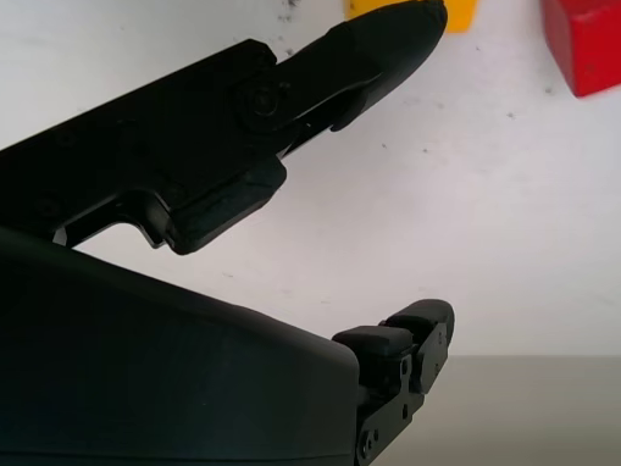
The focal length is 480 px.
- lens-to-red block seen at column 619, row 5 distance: 178 mm.
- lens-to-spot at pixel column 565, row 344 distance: 661 mm.
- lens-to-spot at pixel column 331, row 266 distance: 462 mm.
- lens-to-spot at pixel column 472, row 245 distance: 426 mm.
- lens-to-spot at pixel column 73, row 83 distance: 272 mm.
